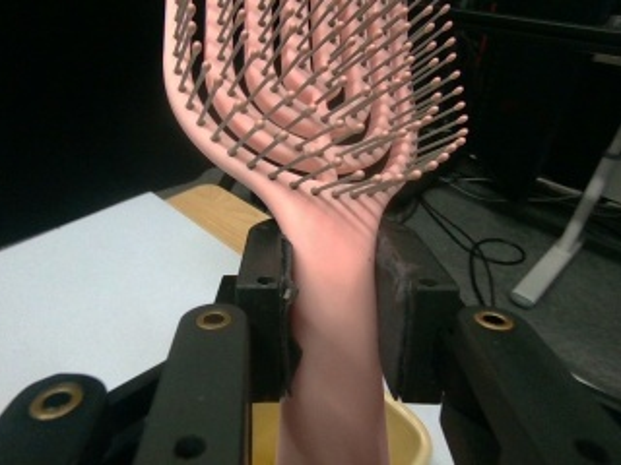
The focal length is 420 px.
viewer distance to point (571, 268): 4.8 ft
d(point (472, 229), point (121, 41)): 4.8 ft
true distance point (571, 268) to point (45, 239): 5.1 ft
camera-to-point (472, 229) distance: 5.4 ft
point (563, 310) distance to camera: 4.2 ft
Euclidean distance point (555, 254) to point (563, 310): 0.8 ft
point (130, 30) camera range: 1.6 ft
